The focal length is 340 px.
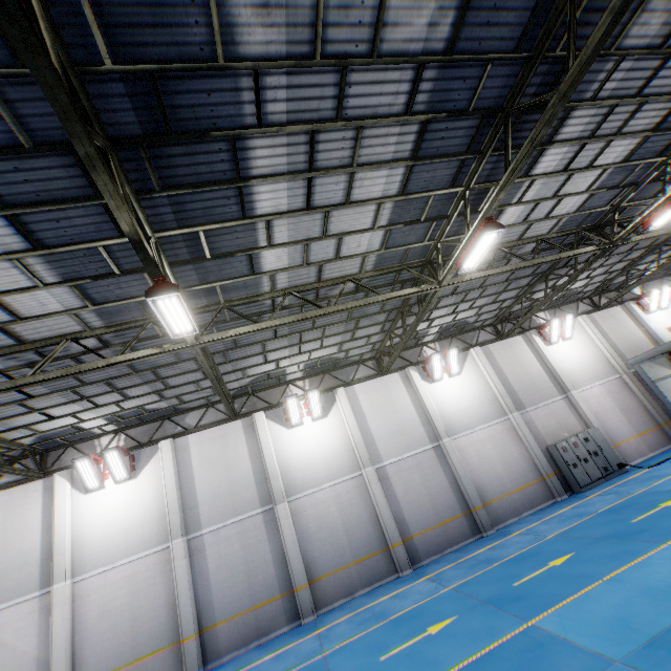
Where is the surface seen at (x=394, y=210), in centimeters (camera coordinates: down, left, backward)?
(-323, -153, -865)

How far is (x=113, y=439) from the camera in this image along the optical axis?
14414 millimetres

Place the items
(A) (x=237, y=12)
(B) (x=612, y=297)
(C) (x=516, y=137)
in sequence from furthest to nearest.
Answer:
(B) (x=612, y=297) → (C) (x=516, y=137) → (A) (x=237, y=12)

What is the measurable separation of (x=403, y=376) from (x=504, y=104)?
1253cm

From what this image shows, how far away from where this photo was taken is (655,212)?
1121 centimetres

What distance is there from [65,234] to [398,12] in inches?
265

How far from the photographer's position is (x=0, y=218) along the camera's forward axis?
5.60 m

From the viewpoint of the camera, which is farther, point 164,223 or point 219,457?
point 219,457

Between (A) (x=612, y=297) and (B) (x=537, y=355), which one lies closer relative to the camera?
(B) (x=537, y=355)

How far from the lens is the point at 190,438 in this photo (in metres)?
14.8

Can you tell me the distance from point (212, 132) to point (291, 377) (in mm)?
12238

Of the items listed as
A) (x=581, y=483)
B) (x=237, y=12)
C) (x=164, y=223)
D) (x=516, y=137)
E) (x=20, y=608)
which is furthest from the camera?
(x=581, y=483)

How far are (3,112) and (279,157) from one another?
3.85 m

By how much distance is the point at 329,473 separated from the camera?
48.4 feet

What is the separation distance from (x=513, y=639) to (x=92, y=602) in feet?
44.6

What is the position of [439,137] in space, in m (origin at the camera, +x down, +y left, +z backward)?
(-4.23, -2.23, -7.18)

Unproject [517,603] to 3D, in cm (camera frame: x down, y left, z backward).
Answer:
(612, -415, -766)

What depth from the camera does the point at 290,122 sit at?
584cm

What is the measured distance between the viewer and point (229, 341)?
11469 mm

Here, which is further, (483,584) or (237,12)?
(483,584)

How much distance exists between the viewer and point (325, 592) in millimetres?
12727

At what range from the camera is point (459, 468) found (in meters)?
15.3

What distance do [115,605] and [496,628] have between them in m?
12.6
